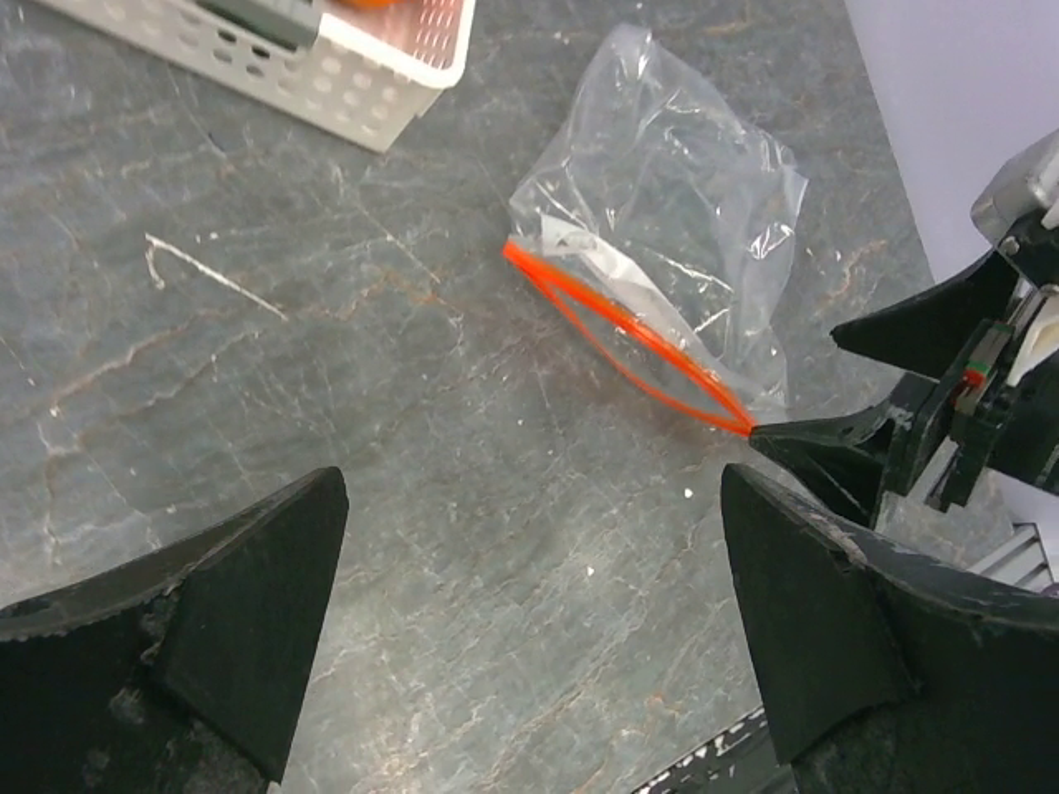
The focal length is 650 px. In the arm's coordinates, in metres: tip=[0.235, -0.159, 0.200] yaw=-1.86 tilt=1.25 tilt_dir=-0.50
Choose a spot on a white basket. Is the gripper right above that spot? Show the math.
White basket: at (376, 66)
Spot straight below the gripper: (317, 541)
Gap right in the image ≈ -0.015 m, ignoring height (the point only appears right of the landing spot because of the viewpoint)
Gap up in the image ≈ 0.200 m
Image right, in the arm's axes = (cos(yaw), sin(yaw)) = (cos(-1.86), sin(-1.86)) = (-0.285, -0.958)
Image up, in the arm's axes = (-sin(yaw), cos(yaw)) = (0.958, -0.285)
Move = gap right * image right + gap up * image up = -0.015 * (-0.285, -0.958) + 0.200 * (0.958, -0.285) = (0.196, -0.043) m
Target = tip + move = (0.235, -0.159) + (0.196, -0.043) = (0.431, -0.202) m
Length of the move = sqrt(0.196^2 + (-0.043)^2) = 0.201 m
Lined up (within 0.02 m)? 0.201 >= 0.02, so no
